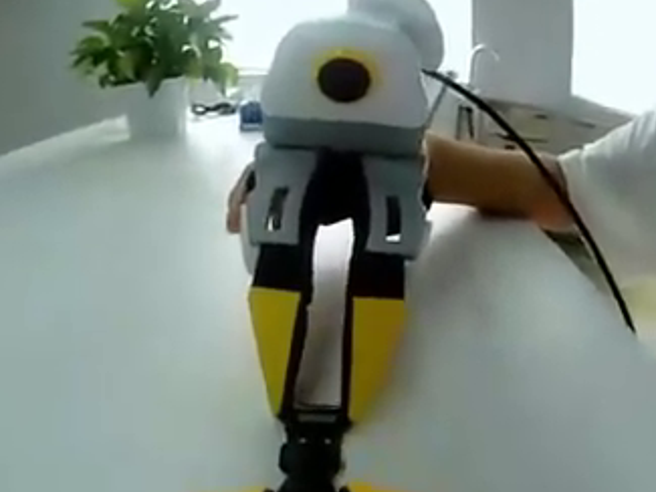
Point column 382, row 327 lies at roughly 6.6 inches from the camera.
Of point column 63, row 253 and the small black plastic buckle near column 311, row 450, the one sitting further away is point column 63, row 253.
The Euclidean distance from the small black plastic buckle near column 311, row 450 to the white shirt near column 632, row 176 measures 13.1 inches.
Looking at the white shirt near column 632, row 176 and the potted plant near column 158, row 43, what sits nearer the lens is the white shirt.
